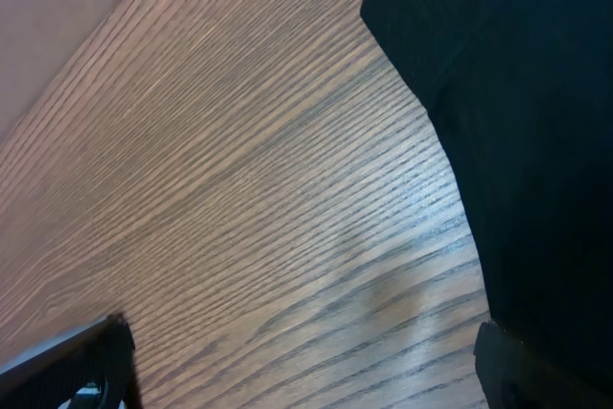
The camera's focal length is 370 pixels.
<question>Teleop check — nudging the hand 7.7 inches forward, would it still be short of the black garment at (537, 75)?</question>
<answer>No.</answer>
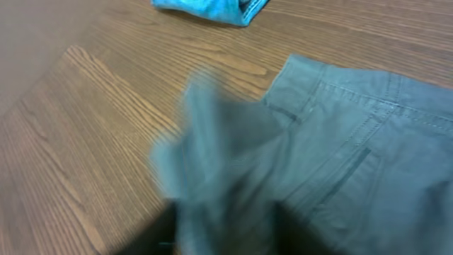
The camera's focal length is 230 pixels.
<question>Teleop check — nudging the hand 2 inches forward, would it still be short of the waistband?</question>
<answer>Yes.</answer>
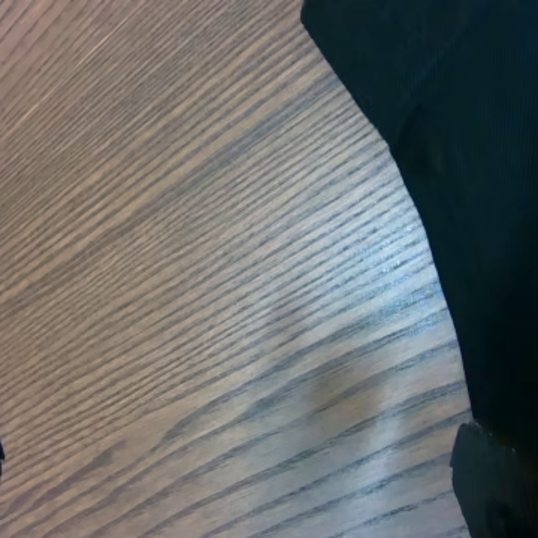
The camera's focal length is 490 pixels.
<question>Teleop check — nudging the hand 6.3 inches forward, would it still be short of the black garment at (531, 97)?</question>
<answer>No.</answer>
